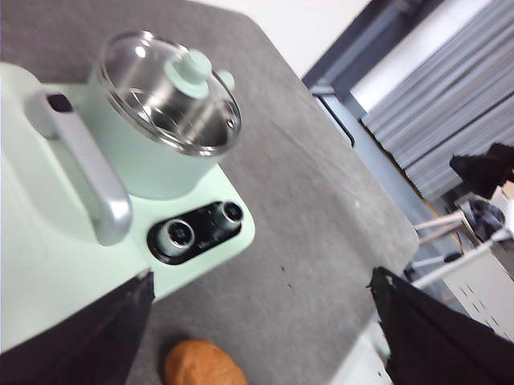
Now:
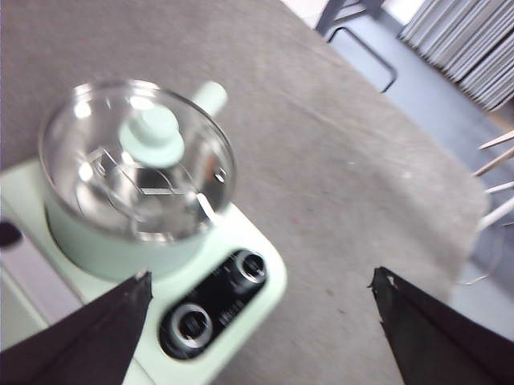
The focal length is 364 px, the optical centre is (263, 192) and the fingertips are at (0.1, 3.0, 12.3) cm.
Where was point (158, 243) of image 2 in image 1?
[171, 146]
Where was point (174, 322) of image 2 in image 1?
[164, 227]
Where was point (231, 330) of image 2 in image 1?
[207, 255]
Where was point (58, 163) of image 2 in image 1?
[113, 73]
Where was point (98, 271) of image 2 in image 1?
[114, 166]
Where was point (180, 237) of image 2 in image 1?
[187, 148]
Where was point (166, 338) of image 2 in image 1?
[153, 243]
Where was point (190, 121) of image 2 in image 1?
[212, 83]
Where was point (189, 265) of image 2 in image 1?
[179, 198]
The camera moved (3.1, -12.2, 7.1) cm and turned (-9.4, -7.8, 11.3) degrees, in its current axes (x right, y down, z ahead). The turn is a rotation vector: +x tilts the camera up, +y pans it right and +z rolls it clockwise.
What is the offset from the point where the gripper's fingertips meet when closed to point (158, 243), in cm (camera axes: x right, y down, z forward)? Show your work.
Same point in image 1: (171, 146)
Lens distortion: small
Corrected for the turn = (171, 146) rotated by (9.4, 7.8, -11.3) degrees = (207, 100)
Disparity in y = 100 - 243 = -143 px
Pixels from centre = 100 - 192 = -92 px
Depth = (focal length × move down - pixels from centre × move ahead) / disparity = (364 × (-12.2) - (-92) × 7.1) / (-143) = (-4440.8 - (-653.2)) / (-143) = -3787.6 / (-143) = 26.5 cm
Right of the camera = (x - centre x) × depth / focal length = (158 - 263) × 26.5 / 364 = -7.6 cm
Down from the camera = (y - centre y) × depth / focal length = (243 - 192) × 26.5 / 364 = 3.7 cm
From the fingertips = (right, down, depth) - fingertips = (-7.6, 3.7, 26.5) - (0.1, 3.0, 12.3) = (-7.7, 0.7, 14.2) cm
Would closing now pinch that exact spot? no
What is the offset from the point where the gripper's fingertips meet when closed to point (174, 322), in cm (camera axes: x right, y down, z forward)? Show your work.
Same point in image 1: (164, 227)
Lens distortion: small
Corrected for the turn = (164, 227) rotated by (9.4, 7.8, -11.3) degrees = (218, 181)
Disparity in y = 181 - 322 = -141 px
Pixels from centre = 181 - 192 = -11 px
Depth = (focal length × move down - pixels from centre × move ahead) / disparity = (364 × (-12.2) - (-11) × 7.1) / (-141) = (-4440.8 - (-78.1)) / (-141) = -4362.7 / (-141) = 30.9 cm
Right of the camera = (x - centre x) × depth / focal length = (174 - 263) × 30.9 / 364 = -7.6 cm
Down from the camera = (y - centre y) × depth / focal length = (322 - 192) × 30.9 / 364 = 11.0 cm
From the fingertips = (right, down, depth) - fingertips = (-7.6, 11.0, 30.9) - (0.1, 3.0, 12.3) = (-7.7, 8.0, 18.6) cm
Would closing now pinch that exact spot? no
